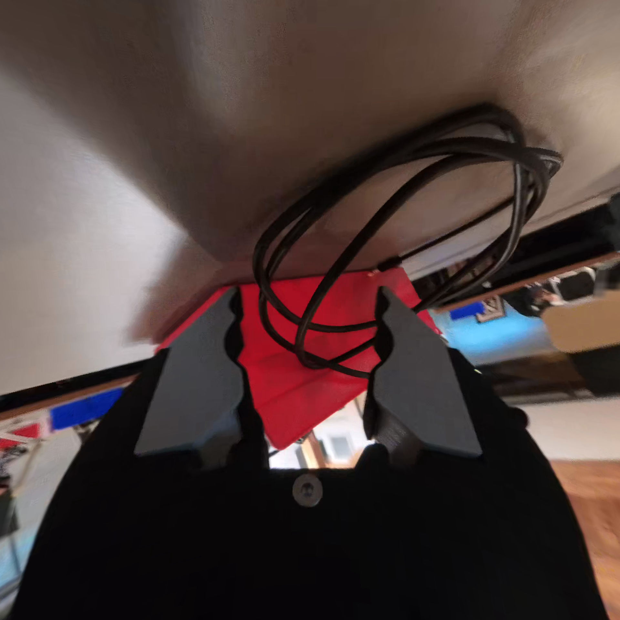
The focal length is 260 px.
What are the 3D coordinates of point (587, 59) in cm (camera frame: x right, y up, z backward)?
(8.5, 7.7, -8.0)

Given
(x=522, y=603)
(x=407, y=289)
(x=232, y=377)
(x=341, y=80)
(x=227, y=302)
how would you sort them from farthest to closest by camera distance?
(x=407, y=289)
(x=227, y=302)
(x=232, y=377)
(x=341, y=80)
(x=522, y=603)

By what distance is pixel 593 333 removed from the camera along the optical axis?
122.6cm

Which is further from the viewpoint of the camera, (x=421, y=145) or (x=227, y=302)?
(x=227, y=302)

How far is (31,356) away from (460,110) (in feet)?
0.883

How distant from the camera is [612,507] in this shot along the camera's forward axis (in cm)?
267.0

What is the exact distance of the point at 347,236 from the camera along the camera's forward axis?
6.33 inches

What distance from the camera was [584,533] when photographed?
2.539 meters

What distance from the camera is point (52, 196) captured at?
0.061 metres

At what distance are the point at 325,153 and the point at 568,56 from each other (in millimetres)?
75

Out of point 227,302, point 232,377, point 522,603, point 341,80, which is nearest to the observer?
point 522,603

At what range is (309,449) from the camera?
141.81 inches

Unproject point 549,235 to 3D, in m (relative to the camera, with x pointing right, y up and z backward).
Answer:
(1.261, 0.392, -1.372)

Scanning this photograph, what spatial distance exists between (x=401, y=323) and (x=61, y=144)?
10.5 centimetres

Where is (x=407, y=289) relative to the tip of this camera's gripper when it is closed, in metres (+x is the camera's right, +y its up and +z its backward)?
(0.122, 0.012, -0.172)

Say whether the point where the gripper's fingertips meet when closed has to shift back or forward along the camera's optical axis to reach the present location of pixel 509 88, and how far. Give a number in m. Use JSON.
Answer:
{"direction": "back", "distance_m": 0.072}

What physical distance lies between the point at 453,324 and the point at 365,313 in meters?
3.868

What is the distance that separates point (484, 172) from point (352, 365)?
146 millimetres

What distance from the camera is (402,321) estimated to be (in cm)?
10.4

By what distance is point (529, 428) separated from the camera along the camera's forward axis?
3.208 m

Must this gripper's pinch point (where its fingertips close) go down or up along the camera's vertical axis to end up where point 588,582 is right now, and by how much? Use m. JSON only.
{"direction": "down", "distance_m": 0.058}

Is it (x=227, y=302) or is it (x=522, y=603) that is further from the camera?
(x=227, y=302)

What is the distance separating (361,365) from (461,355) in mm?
126

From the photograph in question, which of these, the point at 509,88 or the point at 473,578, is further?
the point at 509,88

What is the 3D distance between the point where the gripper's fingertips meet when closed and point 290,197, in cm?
6.3

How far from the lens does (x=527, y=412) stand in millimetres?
3170

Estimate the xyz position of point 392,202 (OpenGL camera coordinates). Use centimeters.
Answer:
(2.9, 3.8, -9.2)
